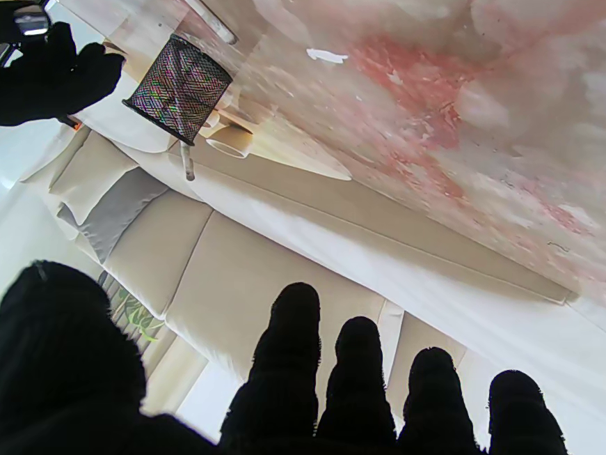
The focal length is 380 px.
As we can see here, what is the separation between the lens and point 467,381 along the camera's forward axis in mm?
451

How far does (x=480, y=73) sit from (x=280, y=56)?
0.18 metres

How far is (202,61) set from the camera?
1.492ft

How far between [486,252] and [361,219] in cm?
19.3

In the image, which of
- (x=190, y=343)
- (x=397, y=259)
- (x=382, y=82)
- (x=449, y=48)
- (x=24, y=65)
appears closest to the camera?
(x=449, y=48)

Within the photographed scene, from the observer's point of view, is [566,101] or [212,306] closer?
[566,101]

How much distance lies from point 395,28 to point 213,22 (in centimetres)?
19.0

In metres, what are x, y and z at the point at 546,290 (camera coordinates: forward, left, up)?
(0.457, -0.313, -0.080)

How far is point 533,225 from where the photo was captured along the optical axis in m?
0.31

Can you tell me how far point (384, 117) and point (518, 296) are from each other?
332 millimetres

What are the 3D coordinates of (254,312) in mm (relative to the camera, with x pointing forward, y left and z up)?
(626, 77, -138)

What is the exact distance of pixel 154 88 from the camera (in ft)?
1.55

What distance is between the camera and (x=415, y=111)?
0.803 feet

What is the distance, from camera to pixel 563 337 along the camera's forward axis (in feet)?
1.42

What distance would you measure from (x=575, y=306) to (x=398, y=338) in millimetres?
225

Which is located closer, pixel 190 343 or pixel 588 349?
pixel 588 349

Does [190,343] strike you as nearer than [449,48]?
No

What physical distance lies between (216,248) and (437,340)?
41.9 centimetres

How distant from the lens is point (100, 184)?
899 millimetres

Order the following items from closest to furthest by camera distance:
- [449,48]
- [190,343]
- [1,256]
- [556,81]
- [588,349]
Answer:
[556,81], [449,48], [588,349], [190,343], [1,256]

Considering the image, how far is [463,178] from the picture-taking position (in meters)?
0.31

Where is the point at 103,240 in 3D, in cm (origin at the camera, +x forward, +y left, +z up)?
(77.6, 38.4, -2.6)

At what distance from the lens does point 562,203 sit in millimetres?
236
